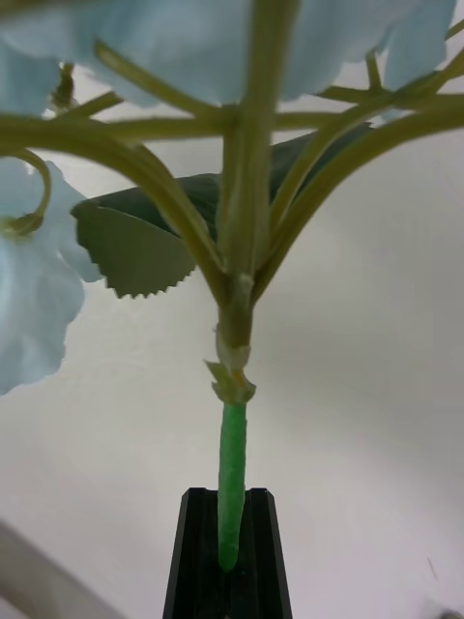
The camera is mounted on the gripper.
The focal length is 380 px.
How far is the spot at pixel (169, 486) from me, looking through this camera?
1. 13 cm
2. 8 cm
3. 22 cm
3.
How far is the spot at pixel (229, 544) from me, looking through this camera?
1. 8 cm
2. 12 cm
1.
How far is the spot at pixel (299, 572) from me, looking through this camera?
1. 38 cm
2. 24 cm
2.
How far is the spot at pixel (81, 575) from me, looking through this camera?
1. 14 cm
2. 23 cm
3. 9 cm
2.
